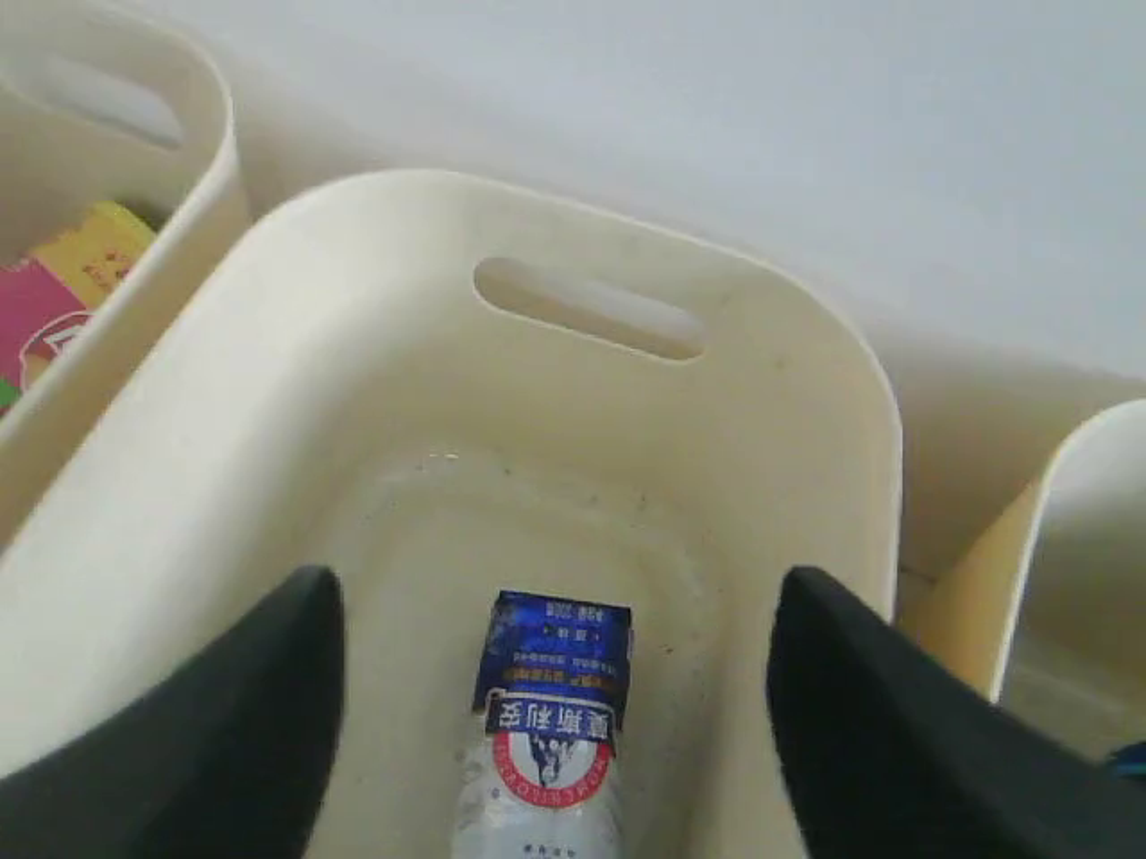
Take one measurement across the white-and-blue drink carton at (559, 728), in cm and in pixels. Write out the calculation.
Actual size ≈ 4.2 cm
Endpoints: (480, 723), (621, 733)
Apparent size = √((621 - 480)² + (733 - 723)²) = 141 px
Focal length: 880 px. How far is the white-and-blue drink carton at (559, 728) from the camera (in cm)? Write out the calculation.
Depth = focal length × actual size / apparent size = 880 × 4.2 / 141 = 26.2 cm
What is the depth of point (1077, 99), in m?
0.18
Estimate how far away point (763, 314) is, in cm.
24.6
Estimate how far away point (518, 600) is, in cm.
28.4
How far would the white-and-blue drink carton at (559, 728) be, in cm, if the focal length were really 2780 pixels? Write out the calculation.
Depth = focal length × actual size / apparent size = 2780 × 4.2 / 141 = 82.8 cm
